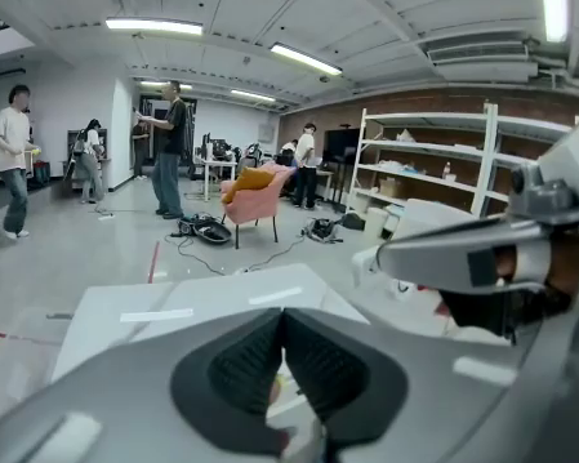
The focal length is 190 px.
Operator: How much further from the camera does pixel (x=351, y=111) appear to be than pixel (x=195, y=237)? I need it in meters. Roughly is fine. Answer in JSON.
Robot: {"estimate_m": 1.8}
Operator: Which would the camera see as farther away: pixel (x=325, y=87) or the pink armchair at (x=254, y=197)? Answer in JSON.
Robot: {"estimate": "pixel (x=325, y=87)"}
Operator: If I'm looking through this camera, how far away is pixel (x=170, y=248)? I need it in meters. Roughly is fine. Answer in JSON.
Robot: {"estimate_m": 1.7}
Operator: Distance from camera: which is greater, pixel (x=134, y=258) or pixel (x=257, y=39)? Answer in JSON.
Robot: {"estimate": "pixel (x=257, y=39)"}
Operator: From this vantage point, how far off is pixel (x=344, y=286)? I need it in meters. Roughly is fine. Answer in JSON.
Robot: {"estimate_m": 1.6}
